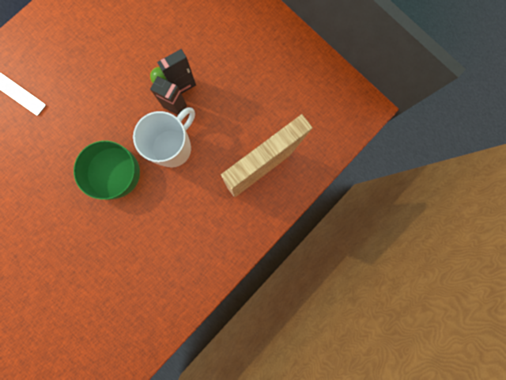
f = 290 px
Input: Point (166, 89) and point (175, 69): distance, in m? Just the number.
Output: 0.041
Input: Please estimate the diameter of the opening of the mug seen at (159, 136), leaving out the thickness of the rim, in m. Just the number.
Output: 0.086
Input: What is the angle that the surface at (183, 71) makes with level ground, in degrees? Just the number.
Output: 90
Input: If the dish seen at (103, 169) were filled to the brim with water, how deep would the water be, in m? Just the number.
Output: 0.042
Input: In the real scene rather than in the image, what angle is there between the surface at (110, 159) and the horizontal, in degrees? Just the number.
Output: 0
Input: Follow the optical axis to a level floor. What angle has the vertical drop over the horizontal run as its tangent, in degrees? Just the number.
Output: 85
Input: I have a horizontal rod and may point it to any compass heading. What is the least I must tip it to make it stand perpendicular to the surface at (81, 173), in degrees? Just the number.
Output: 5
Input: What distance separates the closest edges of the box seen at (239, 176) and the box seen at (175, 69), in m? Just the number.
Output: 0.216
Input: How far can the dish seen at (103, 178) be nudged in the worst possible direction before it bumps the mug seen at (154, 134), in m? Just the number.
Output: 0.028
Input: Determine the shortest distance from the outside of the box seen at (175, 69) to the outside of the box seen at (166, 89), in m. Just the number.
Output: 0.006
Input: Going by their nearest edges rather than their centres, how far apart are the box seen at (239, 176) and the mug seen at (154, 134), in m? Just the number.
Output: 0.098
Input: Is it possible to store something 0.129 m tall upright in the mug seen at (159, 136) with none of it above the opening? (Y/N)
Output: N.
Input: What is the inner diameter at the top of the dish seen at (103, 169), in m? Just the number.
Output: 0.110
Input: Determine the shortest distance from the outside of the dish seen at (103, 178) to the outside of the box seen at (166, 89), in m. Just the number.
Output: 0.113
